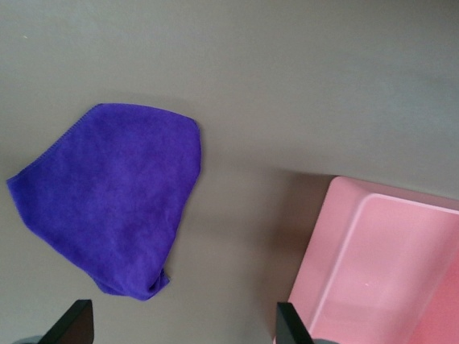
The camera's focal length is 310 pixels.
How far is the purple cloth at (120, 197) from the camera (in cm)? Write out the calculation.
Physical span: about 21.4 cm
Opposite edges: (23, 170), (181, 214)
Span in pixels = sqrt((181 - 23)^2 + (214 - 170)^2) = 164 px
Depth = focal length * physical span / span in pixels = 310 * 21.4 / 164 = 40.5 cm
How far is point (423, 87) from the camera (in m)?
0.38
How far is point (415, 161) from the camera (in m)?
0.41
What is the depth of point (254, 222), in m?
0.44
